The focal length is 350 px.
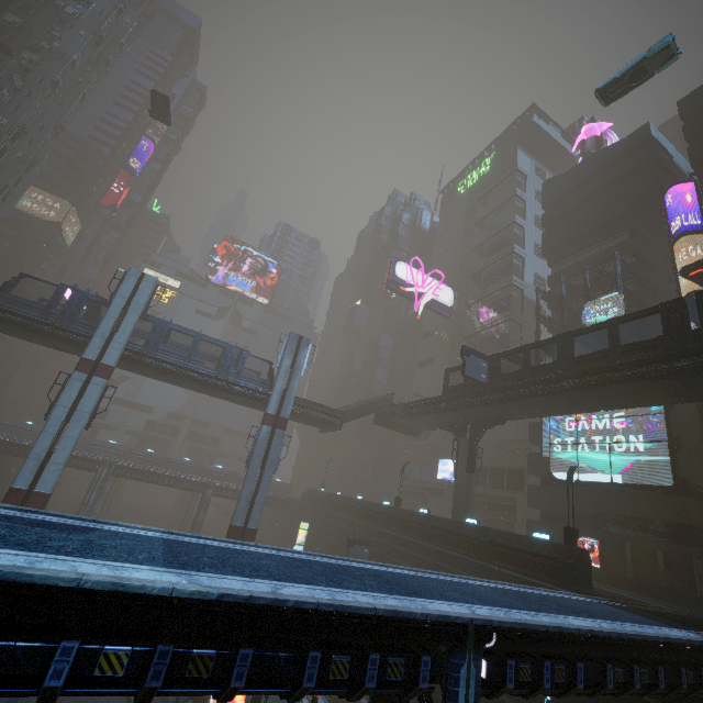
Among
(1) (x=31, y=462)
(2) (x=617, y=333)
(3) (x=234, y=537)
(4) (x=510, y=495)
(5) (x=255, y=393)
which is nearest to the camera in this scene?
(2) (x=617, y=333)

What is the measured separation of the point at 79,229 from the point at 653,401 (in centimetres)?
10370

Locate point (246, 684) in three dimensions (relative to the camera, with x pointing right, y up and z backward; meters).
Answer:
(-1.95, -6.21, -6.54)

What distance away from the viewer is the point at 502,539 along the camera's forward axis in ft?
75.5

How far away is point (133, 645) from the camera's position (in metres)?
5.61

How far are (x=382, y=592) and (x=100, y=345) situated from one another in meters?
27.2

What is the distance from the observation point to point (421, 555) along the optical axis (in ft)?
92.0

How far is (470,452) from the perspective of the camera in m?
32.0

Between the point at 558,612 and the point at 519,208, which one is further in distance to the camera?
the point at 519,208

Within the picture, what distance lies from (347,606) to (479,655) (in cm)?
430

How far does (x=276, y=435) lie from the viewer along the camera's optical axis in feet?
100

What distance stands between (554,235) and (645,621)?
130 ft

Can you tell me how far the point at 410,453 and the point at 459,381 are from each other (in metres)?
20.7

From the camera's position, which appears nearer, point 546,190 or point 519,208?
point 546,190

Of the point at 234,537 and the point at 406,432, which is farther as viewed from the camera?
the point at 406,432

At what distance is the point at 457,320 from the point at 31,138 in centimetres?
7219

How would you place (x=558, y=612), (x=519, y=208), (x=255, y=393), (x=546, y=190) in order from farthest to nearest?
(x=519, y=208) > (x=546, y=190) > (x=255, y=393) > (x=558, y=612)

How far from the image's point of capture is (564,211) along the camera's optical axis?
137 feet

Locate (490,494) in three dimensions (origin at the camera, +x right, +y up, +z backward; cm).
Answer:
(1665, -1718, -4212)

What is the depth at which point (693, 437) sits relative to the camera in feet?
85.4

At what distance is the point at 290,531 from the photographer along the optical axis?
52.7m

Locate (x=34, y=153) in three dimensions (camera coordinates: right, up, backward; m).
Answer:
(-48.46, 30.32, -53.75)

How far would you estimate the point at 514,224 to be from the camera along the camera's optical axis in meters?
56.9
